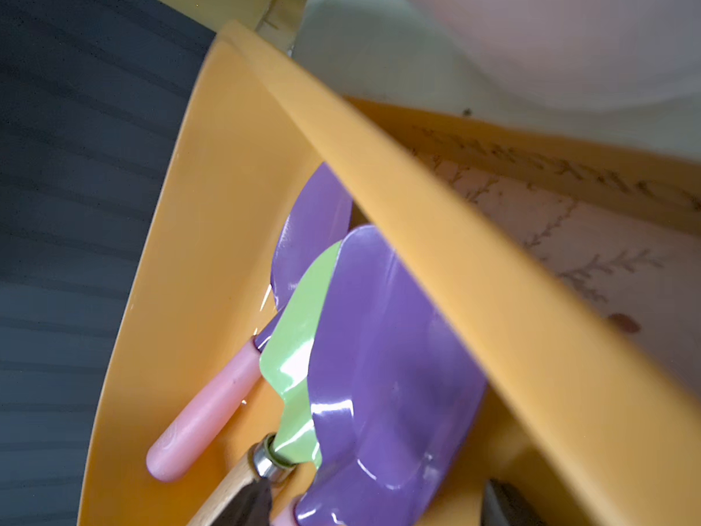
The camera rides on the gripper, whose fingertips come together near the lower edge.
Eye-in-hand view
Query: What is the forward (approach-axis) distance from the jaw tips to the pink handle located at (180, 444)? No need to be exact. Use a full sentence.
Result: The fingertips would draw level with the pink handle located at (180, 444) after a forward move of 9 cm.
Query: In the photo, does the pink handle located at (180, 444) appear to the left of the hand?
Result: yep
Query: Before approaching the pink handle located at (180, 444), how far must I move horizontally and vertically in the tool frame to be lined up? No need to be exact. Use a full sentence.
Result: The in-plane displacement from the gripper axis to the pink handle located at (180, 444) amounts to 11 cm left and 8 cm down.
